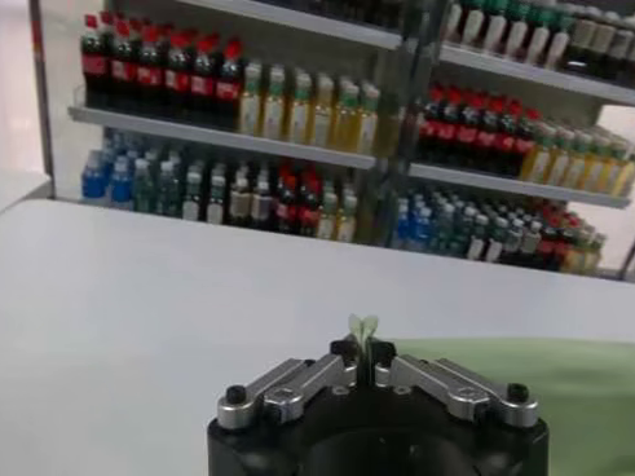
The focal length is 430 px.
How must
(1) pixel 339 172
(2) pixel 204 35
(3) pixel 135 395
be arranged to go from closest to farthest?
(3) pixel 135 395 < (2) pixel 204 35 < (1) pixel 339 172

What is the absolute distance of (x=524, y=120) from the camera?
139.0 cm

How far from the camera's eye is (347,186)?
1.507 m

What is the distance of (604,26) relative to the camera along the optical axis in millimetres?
1301

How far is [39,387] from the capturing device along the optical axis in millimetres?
287

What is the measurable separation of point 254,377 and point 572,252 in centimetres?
159.2

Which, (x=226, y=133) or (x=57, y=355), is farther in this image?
(x=226, y=133)

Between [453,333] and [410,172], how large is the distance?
100.3 cm

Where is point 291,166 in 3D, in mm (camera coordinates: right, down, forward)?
(-90, -253, 1522)

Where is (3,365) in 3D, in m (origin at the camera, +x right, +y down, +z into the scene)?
(-0.215, 0.087, 0.298)

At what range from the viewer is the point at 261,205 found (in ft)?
4.532

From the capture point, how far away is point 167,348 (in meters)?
0.340

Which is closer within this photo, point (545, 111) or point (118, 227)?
point (118, 227)

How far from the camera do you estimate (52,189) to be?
0.592m

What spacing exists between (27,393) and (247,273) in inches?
8.66

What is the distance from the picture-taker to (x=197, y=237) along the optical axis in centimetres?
51.1

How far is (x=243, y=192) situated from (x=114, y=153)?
17.91 inches

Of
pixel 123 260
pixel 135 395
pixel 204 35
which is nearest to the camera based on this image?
pixel 135 395

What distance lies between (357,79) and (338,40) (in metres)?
0.148

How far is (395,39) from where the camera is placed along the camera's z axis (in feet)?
4.052

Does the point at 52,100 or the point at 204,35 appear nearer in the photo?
the point at 52,100

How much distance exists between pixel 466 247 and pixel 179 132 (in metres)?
1.033

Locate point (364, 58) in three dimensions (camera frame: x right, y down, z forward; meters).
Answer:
(0.169, -0.644, 1.538)
